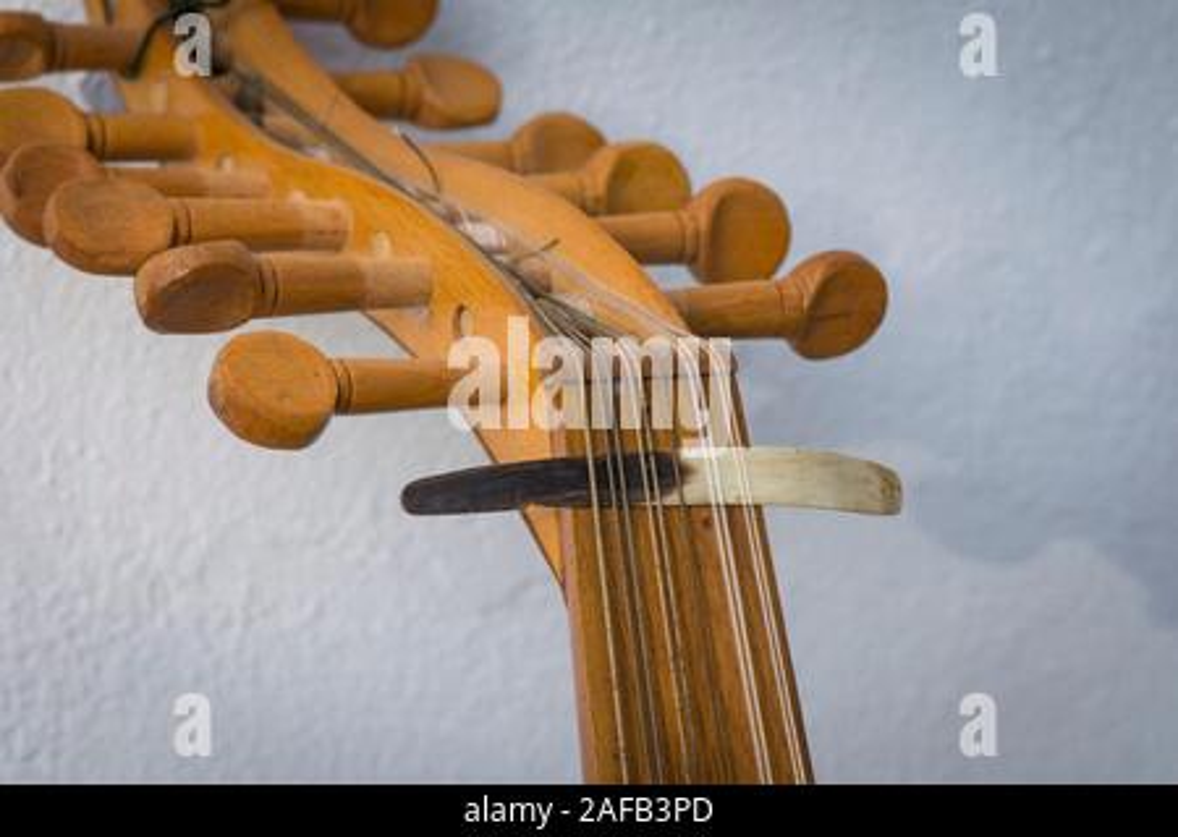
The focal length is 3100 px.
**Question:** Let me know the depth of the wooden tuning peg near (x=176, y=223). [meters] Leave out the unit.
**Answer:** 0.650

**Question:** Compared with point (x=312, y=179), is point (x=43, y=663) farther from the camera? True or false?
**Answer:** true

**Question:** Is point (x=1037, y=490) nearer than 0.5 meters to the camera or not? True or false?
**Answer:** false

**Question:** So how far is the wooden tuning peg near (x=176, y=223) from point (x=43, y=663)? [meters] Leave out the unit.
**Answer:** 0.231

